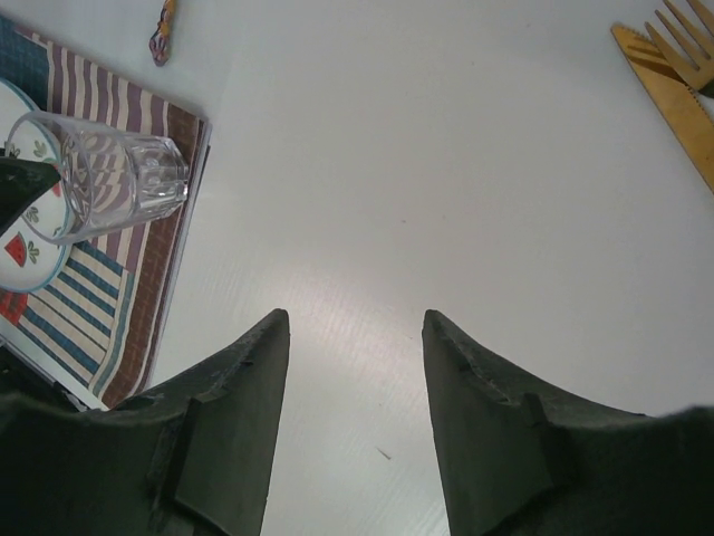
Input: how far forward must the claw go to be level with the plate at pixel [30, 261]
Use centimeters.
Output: 19.8 centimeters
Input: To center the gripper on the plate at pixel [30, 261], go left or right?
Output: Left
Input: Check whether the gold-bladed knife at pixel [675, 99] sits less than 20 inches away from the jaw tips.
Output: Yes
